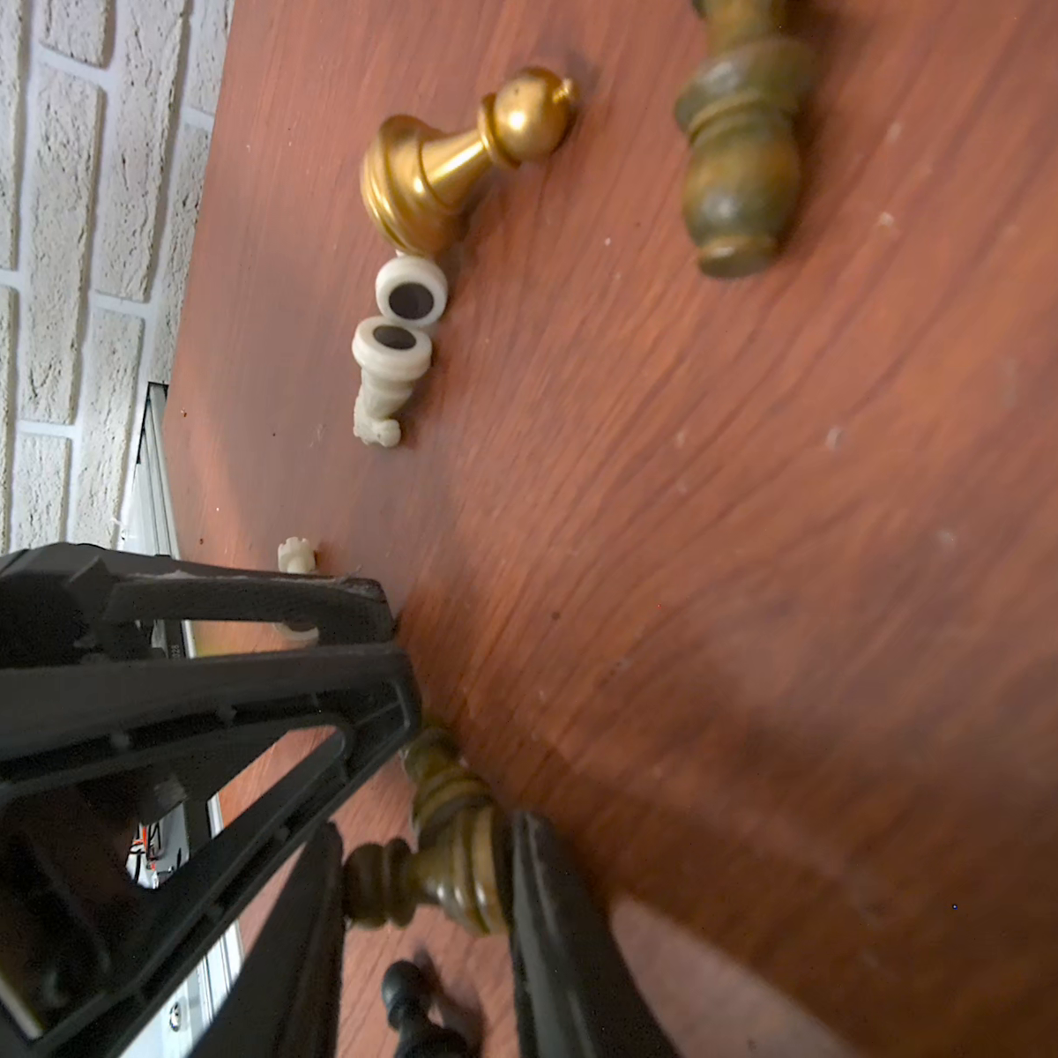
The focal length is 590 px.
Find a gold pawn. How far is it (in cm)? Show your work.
Pixel: (425, 170)
Endpoints: (376, 223), (542, 68)
Size in the image = √((542 - 376)² + (223 - 68)²) = 227 px
Actual size ≈ 3.8 cm
Depth = focal length × actual size / size in the image = 590 × 3.8 / 227 = 9.9 cm
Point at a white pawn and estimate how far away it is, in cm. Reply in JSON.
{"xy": [390, 346], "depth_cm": 12.9}
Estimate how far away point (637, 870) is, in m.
0.079
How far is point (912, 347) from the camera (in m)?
0.055
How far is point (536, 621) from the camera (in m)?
0.098
